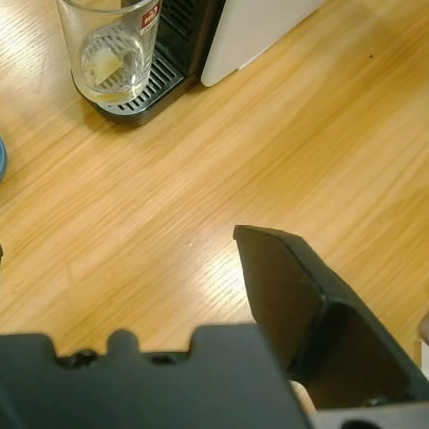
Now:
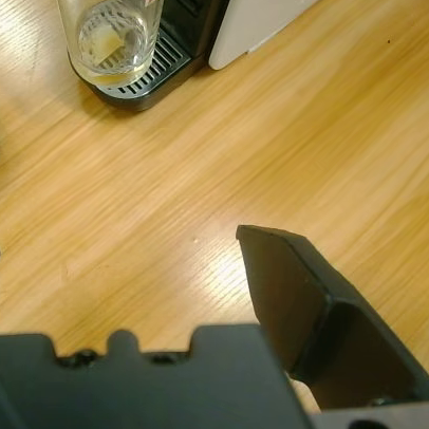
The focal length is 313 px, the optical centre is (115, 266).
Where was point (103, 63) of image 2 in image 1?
[103, 83]
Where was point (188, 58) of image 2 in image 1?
[181, 77]
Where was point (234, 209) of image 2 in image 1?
[225, 215]
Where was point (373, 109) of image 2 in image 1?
[356, 120]
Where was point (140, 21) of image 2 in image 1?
[136, 44]
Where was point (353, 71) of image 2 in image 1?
[337, 85]
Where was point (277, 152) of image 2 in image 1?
[265, 162]
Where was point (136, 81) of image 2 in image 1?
[134, 99]
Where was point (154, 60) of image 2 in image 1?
[150, 79]
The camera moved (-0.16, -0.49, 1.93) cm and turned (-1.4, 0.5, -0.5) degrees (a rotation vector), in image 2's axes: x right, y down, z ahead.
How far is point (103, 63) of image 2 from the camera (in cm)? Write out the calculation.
Match in image 1: (103, 83)
Lens distortion: small
With the camera's turn undone = (103, 83) rotated by (1.4, -0.5, 0.5) degrees = (102, 72)
Parallax in y = 72 - 63 = 9 px, too small to triangulate
Depth by eye ≈ 21.8 cm
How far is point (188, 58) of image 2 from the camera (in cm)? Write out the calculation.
Match in image 1: (181, 77)
Lens distortion: small
With the camera's turn undone = (181, 77) rotated by (1.4, -0.5, 0.5) degrees = (181, 67)
Parallax in y = 67 - 58 = 9 px, too small to triangulate
Depth by eye ≈ 24.7 cm
